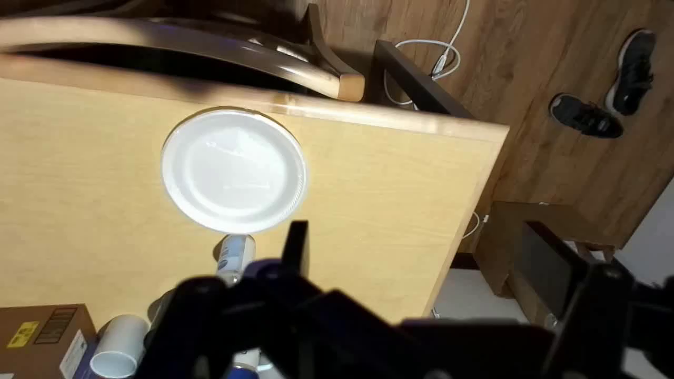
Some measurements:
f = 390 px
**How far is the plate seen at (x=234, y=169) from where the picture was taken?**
607 mm

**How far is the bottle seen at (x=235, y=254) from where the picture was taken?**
626 mm

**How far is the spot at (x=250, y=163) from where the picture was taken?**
606 mm

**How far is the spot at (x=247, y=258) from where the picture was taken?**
648 mm

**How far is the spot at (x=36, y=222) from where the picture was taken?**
615 mm

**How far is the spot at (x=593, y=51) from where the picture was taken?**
1422 mm

